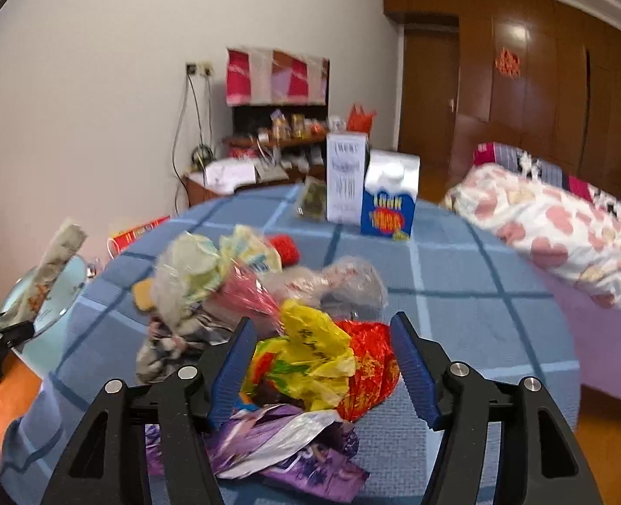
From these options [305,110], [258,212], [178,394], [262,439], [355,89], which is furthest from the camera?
[355,89]

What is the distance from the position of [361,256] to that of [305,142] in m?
1.306

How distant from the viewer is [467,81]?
2.271 metres

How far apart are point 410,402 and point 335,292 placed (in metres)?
0.111

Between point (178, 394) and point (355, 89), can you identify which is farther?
point (355, 89)

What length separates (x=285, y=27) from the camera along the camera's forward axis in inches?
60.12

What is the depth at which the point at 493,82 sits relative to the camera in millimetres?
2059

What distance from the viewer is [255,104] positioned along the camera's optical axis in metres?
1.426

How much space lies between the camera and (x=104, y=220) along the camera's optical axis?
3.661 ft

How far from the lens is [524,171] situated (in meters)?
1.122

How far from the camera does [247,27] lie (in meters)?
1.302

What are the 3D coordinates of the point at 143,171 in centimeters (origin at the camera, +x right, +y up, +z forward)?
(-91.7, 44.0, 122.3)

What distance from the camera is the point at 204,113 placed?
4.543ft

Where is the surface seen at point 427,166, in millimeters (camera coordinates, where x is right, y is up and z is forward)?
(1651, 1218, 3423)

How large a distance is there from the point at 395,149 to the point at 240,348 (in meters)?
4.307

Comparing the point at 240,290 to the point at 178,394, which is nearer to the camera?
the point at 178,394

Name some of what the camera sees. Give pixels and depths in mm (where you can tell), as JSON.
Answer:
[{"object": "yellow wrapper", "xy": [311, 354], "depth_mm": 135}, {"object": "red wrapper", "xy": [367, 371], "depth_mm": 147}, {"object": "purple wrapper", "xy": [289, 449], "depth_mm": 94}, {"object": "heart-pattern quilt", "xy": [585, 245]}]

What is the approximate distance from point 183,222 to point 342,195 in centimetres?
25.6
